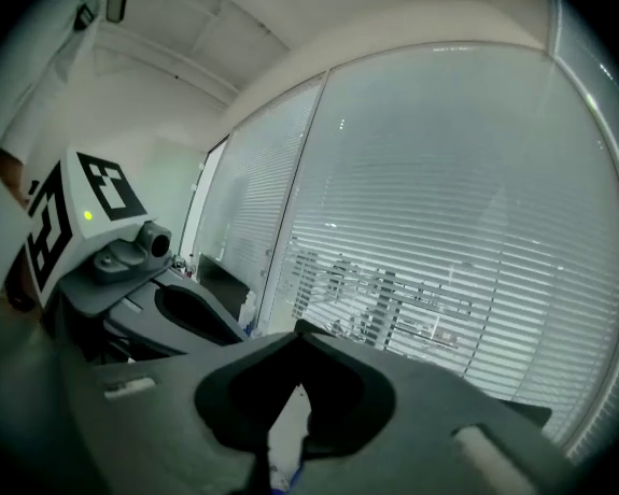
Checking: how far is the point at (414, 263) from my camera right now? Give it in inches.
approximately 13.7 inches
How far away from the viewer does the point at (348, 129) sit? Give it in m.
approximately 0.527 metres
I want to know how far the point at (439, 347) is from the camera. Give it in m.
approximately 0.273 metres
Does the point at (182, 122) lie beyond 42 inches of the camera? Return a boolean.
true
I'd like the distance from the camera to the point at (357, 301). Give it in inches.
approximately 16.3 inches
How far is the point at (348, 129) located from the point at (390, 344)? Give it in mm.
approximately 703 millimetres
